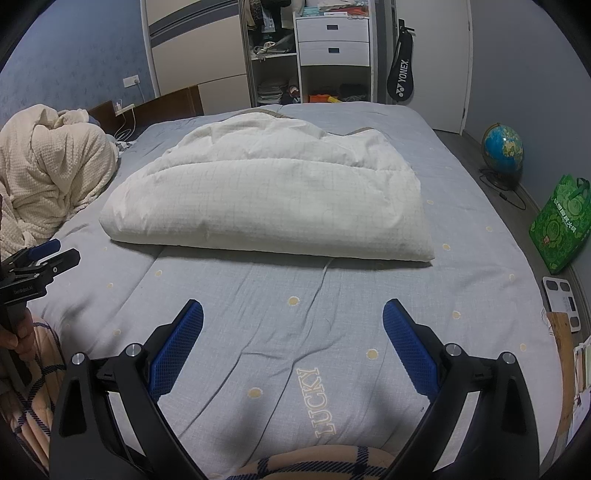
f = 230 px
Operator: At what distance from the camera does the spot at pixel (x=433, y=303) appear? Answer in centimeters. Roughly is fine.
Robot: 22 centimeters
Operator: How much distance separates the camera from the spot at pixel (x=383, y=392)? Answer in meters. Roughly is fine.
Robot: 0.16 meters
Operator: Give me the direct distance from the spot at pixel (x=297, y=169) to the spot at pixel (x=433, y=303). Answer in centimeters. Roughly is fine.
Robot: 23 centimeters
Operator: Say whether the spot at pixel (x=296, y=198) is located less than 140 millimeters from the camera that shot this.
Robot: No
